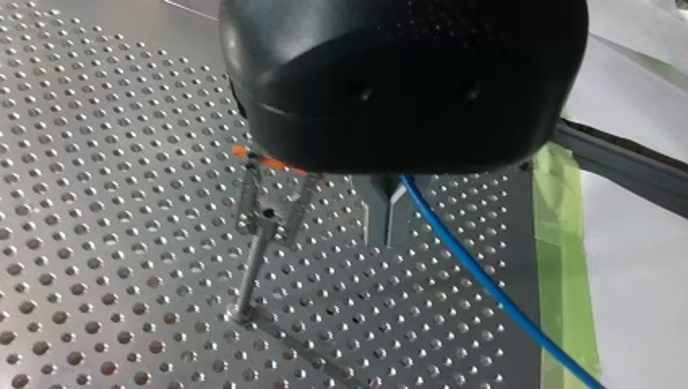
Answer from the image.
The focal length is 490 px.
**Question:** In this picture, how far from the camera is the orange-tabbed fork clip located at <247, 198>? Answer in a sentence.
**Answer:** Seen from the camera, the orange-tabbed fork clip located at <247, 198> lies at a depth of 22.6 cm.

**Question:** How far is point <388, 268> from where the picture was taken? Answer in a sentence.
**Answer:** Point <388, 268> is at a depth of 38.5 cm.

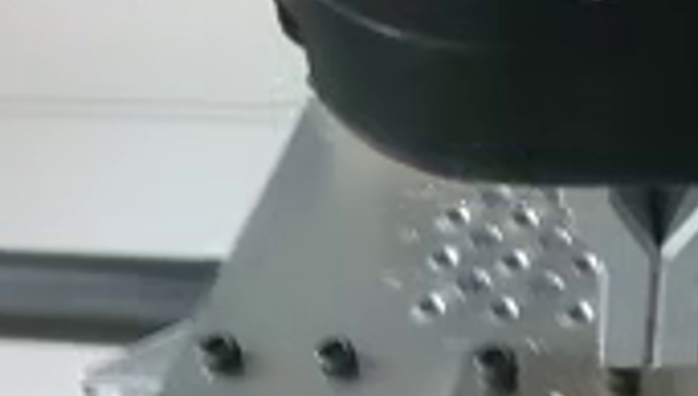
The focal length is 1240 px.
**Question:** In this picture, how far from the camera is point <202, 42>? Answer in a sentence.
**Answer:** Seen from the camera, point <202, 42> lies at a depth of 165.3 cm.

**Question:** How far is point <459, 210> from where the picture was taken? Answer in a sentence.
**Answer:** Point <459, 210> is at a depth of 36.5 cm.

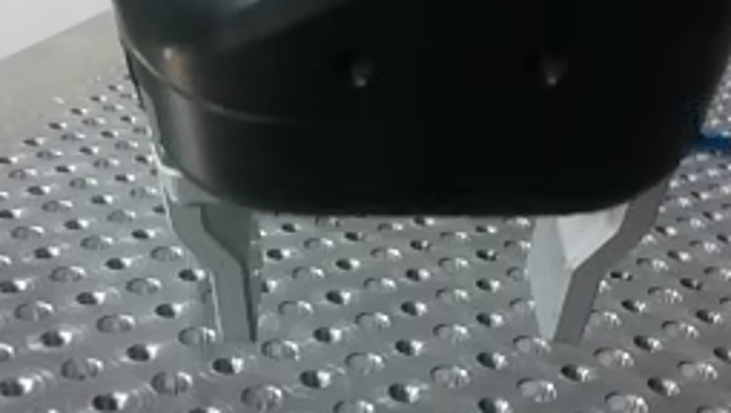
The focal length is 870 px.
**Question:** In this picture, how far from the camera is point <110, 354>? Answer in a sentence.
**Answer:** Seen from the camera, point <110, 354> lies at a depth of 19.3 cm.

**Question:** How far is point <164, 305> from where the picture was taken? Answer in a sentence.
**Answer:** Point <164, 305> is at a depth of 21.6 cm.

